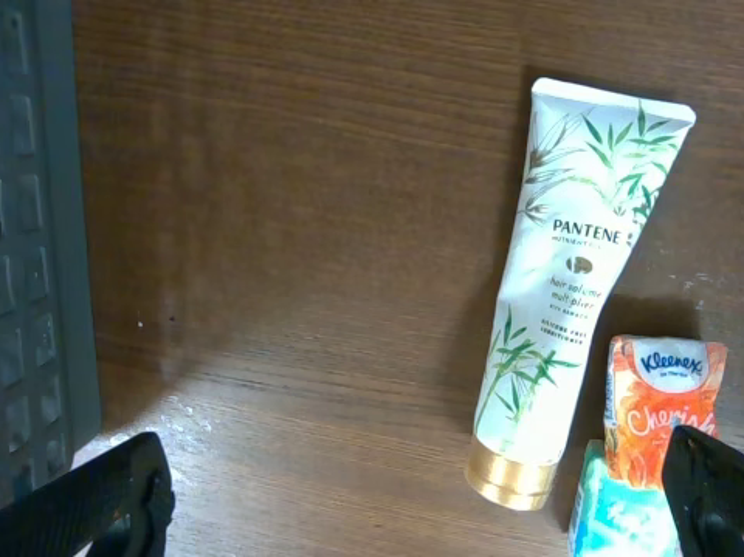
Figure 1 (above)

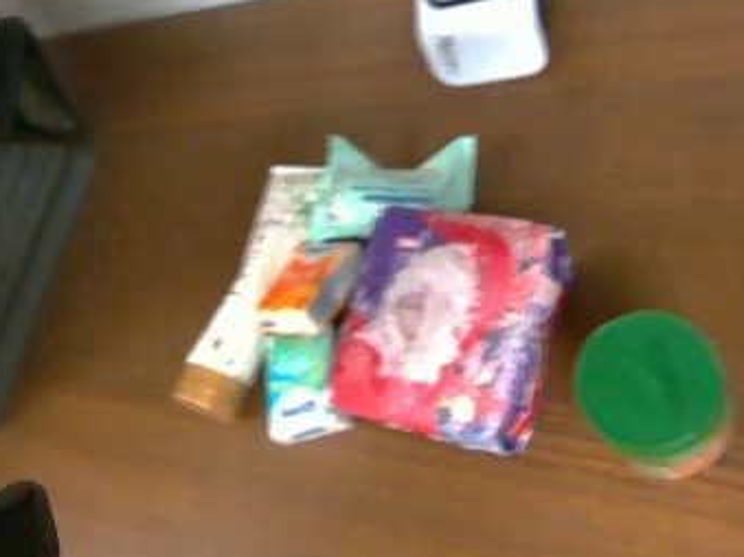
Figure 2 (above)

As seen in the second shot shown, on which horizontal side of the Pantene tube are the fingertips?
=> Right
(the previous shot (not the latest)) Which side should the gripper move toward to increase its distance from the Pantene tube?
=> Left
